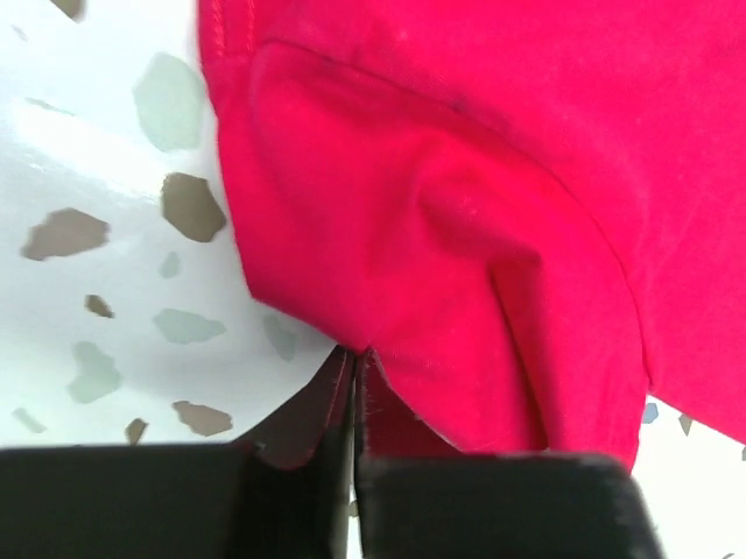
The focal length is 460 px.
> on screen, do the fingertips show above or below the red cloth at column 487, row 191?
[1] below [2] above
[1] below
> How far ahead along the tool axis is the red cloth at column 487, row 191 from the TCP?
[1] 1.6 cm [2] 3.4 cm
[2] 3.4 cm
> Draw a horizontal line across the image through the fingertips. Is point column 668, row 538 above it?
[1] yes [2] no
[2] no
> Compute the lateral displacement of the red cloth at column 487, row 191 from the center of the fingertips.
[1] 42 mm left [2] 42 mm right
[2] 42 mm right
